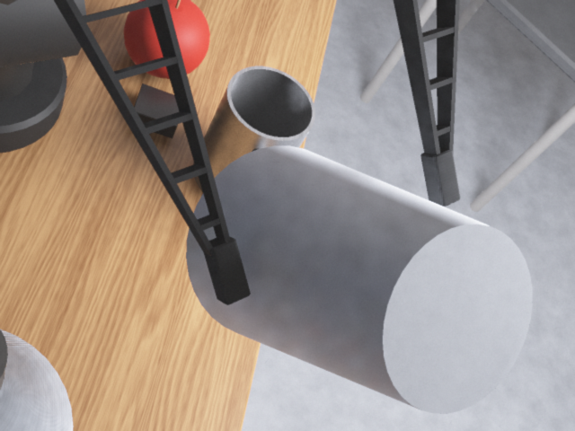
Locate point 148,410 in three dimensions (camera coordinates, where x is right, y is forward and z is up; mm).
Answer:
(-100, 551, -141)

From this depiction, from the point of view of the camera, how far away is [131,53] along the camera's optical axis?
0.682 m

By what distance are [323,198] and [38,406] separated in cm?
12.5

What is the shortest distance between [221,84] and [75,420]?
35.3 centimetres

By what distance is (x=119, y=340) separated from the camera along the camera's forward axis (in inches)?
22.44

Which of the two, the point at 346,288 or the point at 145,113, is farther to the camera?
the point at 145,113

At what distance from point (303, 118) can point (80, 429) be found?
11.73 inches

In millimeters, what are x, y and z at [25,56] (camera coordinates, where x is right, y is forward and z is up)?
(-190, 554, 116)

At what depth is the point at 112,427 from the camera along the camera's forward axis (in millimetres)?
536

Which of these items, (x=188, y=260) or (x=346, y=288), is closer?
(x=346, y=288)

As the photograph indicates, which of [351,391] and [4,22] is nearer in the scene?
[4,22]

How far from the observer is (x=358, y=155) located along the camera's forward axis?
1791 millimetres

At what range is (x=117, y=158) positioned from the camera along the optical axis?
2.143 ft

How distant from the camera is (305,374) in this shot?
4.739ft

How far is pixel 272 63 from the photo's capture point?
2.565 feet

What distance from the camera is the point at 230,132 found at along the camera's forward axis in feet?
1.968

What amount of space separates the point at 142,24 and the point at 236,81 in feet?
0.371
